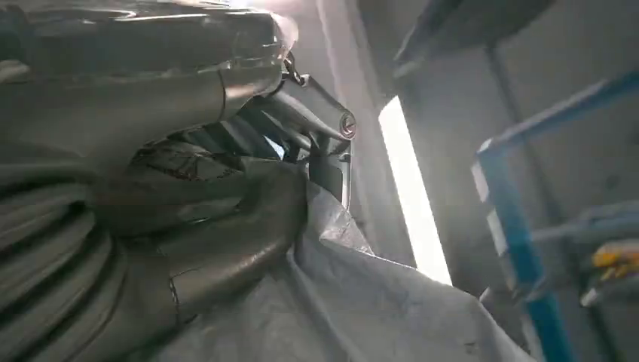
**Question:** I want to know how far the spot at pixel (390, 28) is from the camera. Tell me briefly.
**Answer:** 331 centimeters, roughly.

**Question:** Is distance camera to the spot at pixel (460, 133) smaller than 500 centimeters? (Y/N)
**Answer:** Y

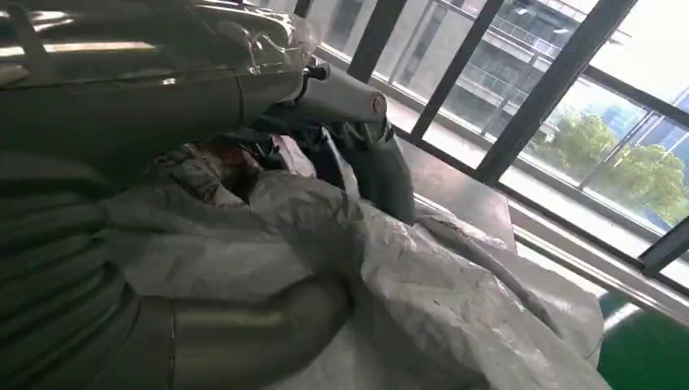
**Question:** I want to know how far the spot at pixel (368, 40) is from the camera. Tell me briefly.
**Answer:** 239 centimeters, roughly.

